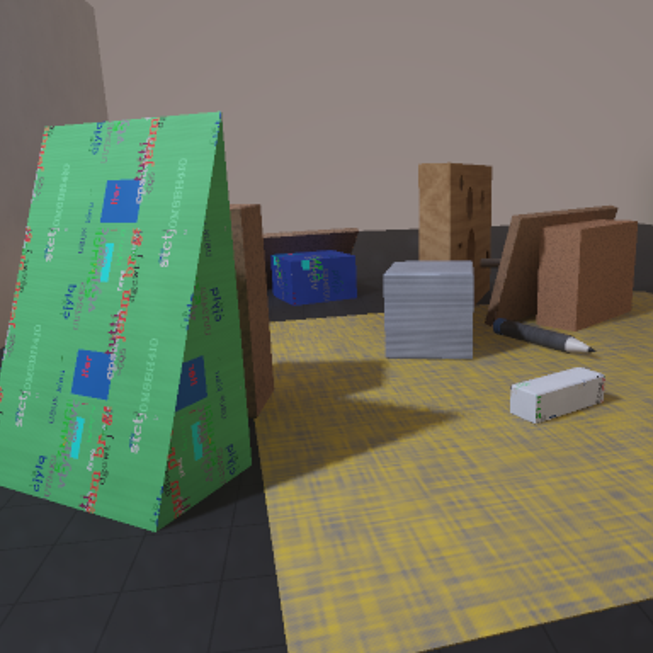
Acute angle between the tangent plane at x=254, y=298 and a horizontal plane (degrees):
89 degrees
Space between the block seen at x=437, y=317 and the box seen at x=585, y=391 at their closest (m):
0.086m
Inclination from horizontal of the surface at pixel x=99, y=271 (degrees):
69 degrees
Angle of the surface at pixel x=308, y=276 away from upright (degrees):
0 degrees
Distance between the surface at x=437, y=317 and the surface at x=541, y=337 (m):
0.084m
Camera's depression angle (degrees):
14 degrees
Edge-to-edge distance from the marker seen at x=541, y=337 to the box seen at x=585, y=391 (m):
0.069m
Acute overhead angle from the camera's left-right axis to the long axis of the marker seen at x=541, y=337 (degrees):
62 degrees
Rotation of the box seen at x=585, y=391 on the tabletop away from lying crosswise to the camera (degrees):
27 degrees
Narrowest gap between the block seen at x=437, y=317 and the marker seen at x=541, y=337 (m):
0.019m
